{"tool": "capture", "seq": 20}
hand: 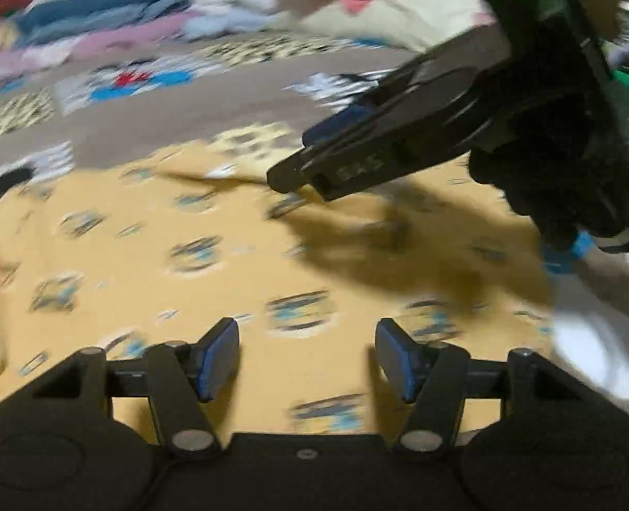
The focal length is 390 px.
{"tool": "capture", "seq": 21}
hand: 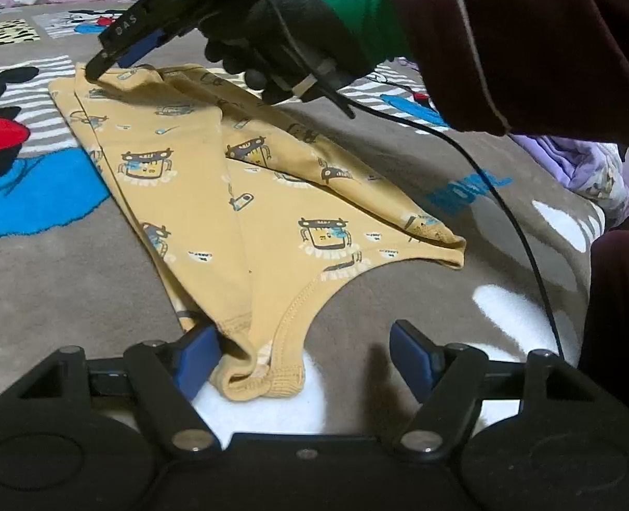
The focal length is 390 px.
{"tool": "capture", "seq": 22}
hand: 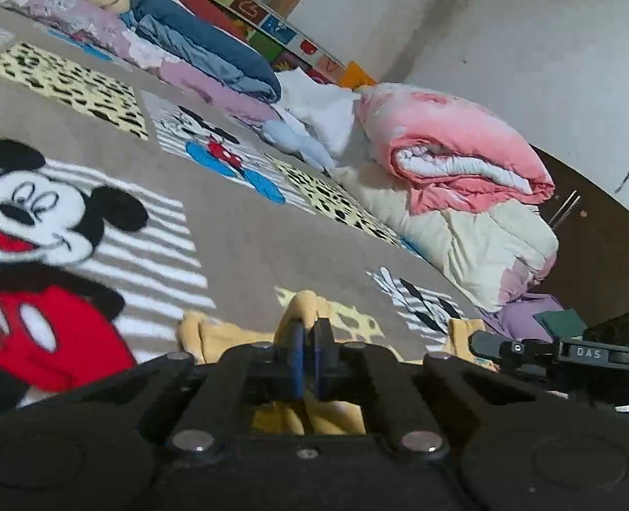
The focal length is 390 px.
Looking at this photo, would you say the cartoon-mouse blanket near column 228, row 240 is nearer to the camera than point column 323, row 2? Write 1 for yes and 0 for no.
1
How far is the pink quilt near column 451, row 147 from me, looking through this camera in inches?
39.3 inches
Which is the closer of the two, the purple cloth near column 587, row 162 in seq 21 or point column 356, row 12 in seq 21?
point column 356, row 12 in seq 21
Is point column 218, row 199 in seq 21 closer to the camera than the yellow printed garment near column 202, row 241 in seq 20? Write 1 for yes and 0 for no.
1
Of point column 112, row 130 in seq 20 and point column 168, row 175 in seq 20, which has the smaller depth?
point column 168, row 175 in seq 20
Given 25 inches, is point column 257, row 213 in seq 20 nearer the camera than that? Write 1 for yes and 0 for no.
1
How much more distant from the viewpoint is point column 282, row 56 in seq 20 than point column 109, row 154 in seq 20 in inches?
13.3 inches
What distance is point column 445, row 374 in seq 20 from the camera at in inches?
3.4 inches
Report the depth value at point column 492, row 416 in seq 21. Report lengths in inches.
6.3 inches
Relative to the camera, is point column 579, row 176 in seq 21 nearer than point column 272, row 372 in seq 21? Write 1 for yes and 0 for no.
0
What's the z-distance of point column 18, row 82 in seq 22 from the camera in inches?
13.9 inches
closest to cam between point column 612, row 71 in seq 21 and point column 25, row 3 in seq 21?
point column 612, row 71 in seq 21
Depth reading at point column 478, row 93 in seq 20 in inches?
4.7 inches
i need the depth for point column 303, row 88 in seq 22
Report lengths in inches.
56.5 inches
